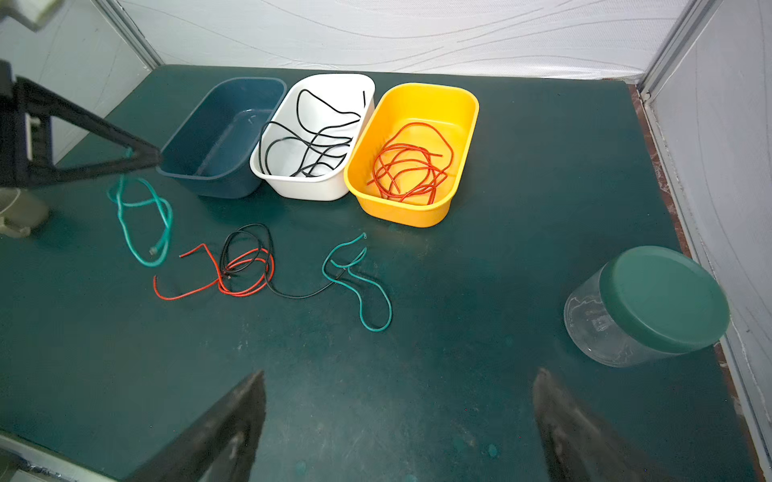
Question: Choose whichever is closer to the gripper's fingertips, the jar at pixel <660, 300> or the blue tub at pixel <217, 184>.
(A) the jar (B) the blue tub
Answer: (A) the jar

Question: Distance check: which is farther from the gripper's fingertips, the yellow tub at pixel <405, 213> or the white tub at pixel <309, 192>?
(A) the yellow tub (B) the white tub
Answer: (B) the white tub

